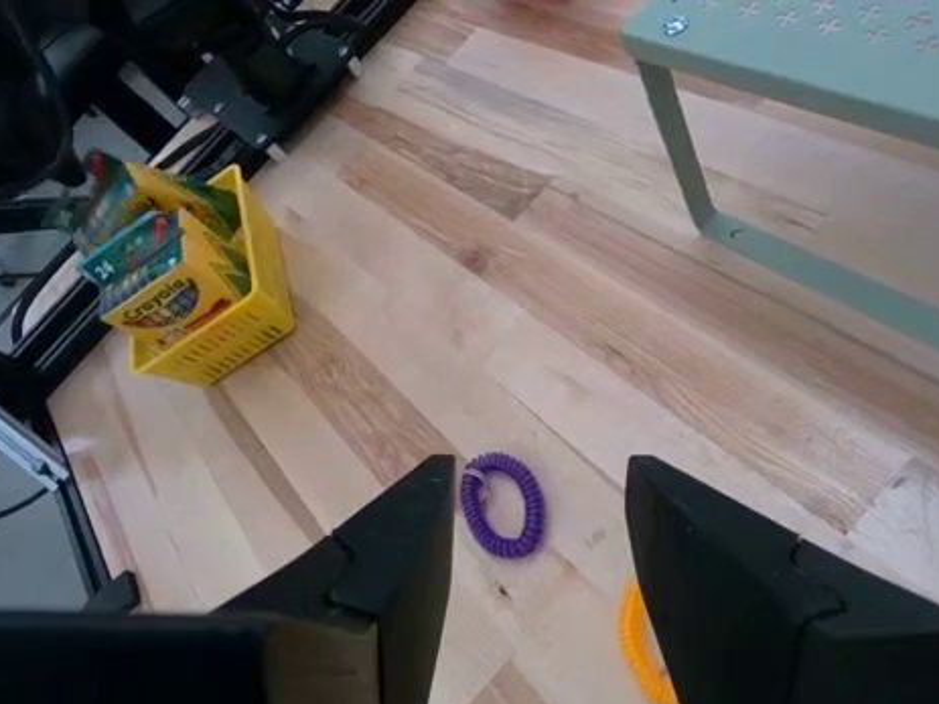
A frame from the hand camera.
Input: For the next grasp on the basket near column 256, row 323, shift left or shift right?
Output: Left
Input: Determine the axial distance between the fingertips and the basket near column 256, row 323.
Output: 0.343m
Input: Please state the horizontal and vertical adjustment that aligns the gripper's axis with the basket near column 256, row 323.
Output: Left 0.166m; down 0.076m
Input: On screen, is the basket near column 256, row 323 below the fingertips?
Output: No
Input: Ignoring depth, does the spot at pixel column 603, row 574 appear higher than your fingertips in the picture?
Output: No
